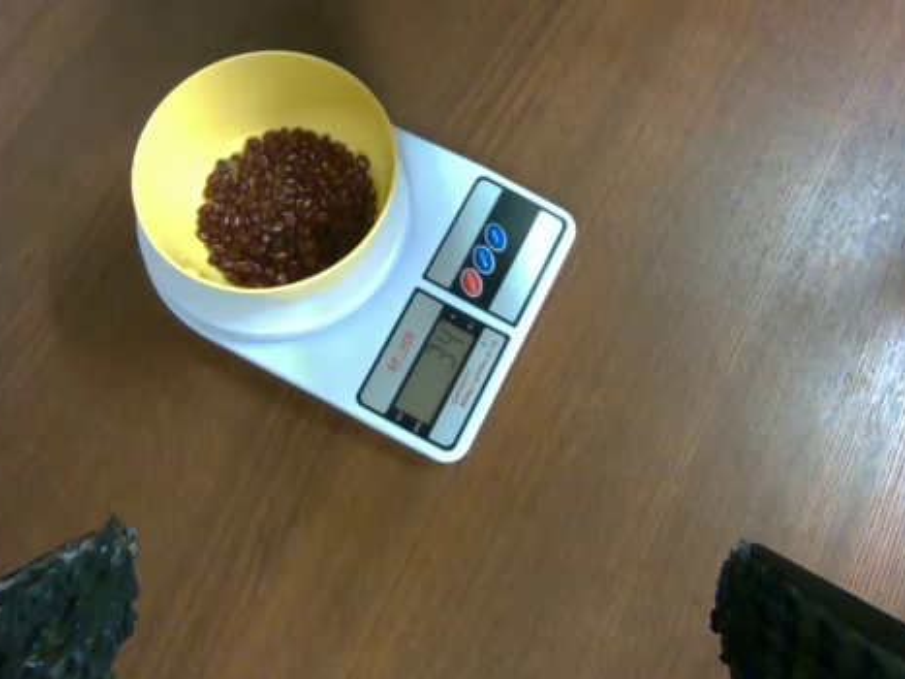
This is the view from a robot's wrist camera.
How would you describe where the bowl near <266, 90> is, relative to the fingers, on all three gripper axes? Approximately 85mm left, 51mm up and 265mm forward.
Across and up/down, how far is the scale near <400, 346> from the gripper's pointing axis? Move 19mm left and 68mm down.
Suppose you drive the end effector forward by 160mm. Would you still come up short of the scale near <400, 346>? yes
